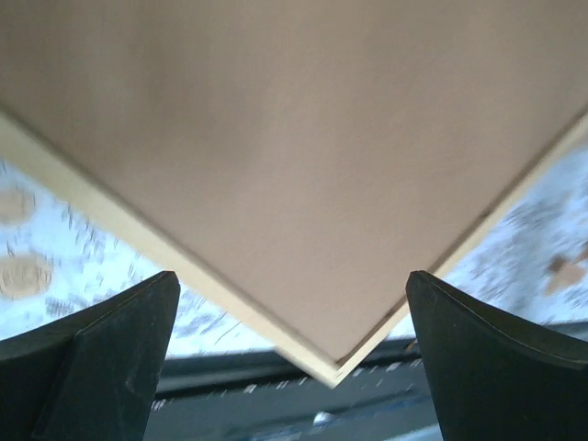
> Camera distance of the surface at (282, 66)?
0.212 meters
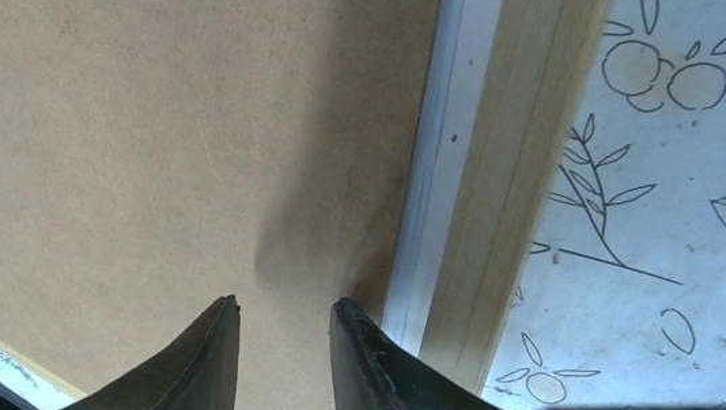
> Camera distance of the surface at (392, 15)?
0.116 meters
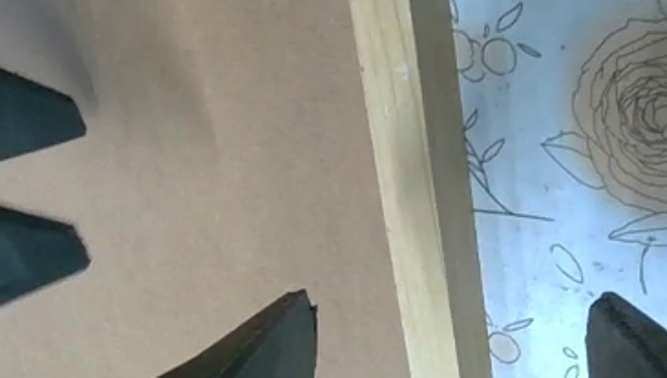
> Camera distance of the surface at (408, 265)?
0.190 meters
